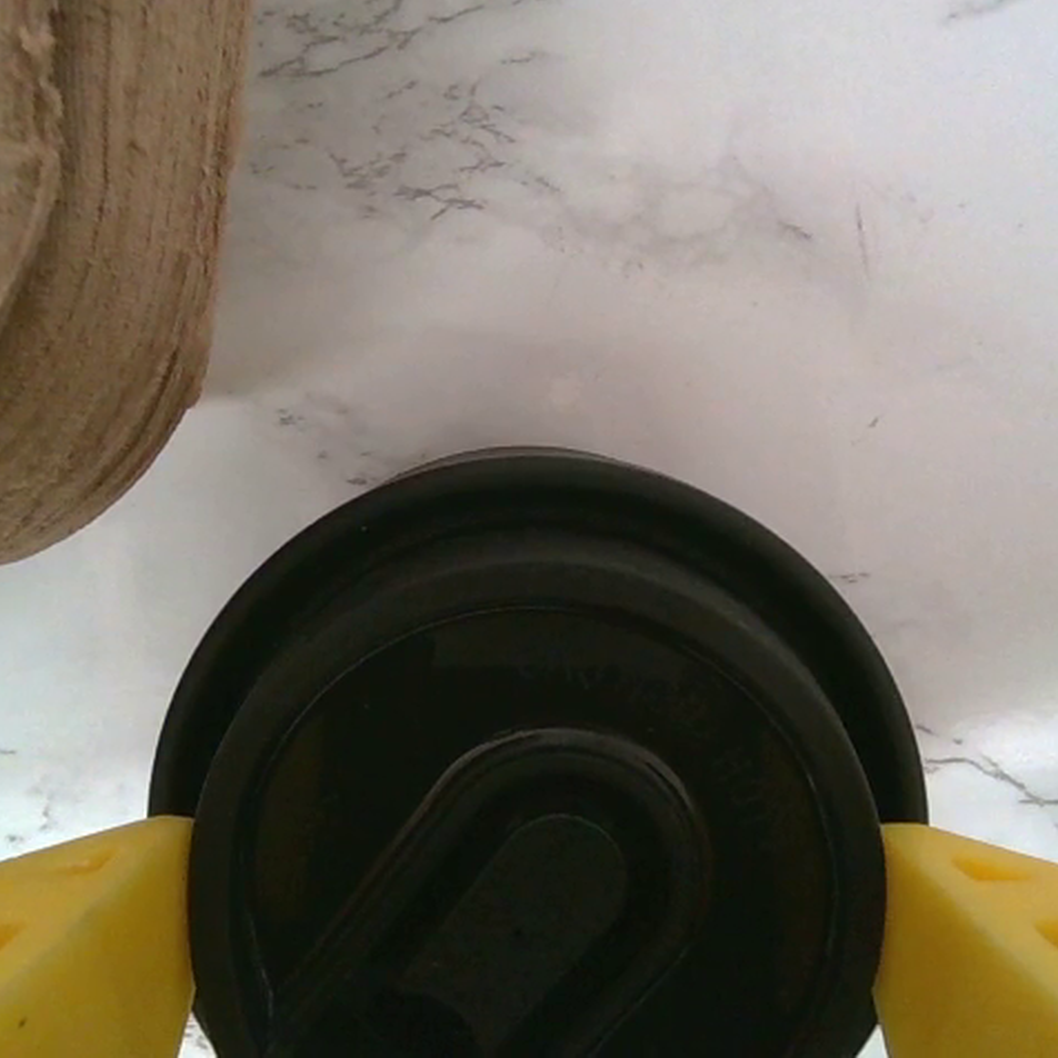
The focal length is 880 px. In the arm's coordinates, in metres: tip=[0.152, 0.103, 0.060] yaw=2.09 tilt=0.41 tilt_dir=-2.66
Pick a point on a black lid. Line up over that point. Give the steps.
Black lid: pixel (530, 747)
Spot straight below the gripper: (532, 864)
Error right in the picture: about 0.000 m
Error up in the picture: about 0.015 m
Picture right, in the arm's axes = (cos(yaw), sin(yaw)) = (cos(2.09), sin(2.09)) = (-0.496, 0.868)
Picture up, in the arm's axes = (-sin(yaw), cos(yaw)) = (-0.868, -0.496)
Move = error right * picture right + error up * picture up = 0.000 * (-0.496, 0.868) + 0.015 * (-0.868, -0.496) = (-0.013, -0.007) m
Goal = tip + move = (0.152, 0.103) + (-0.013, -0.007) = (0.139, 0.096) m
Distance to move = sqrt((-0.013)^2 + (-0.007)^2) = 0.015 m
Lined up before the move (within 0.02 m)? 0.015 < 0.02, so yes
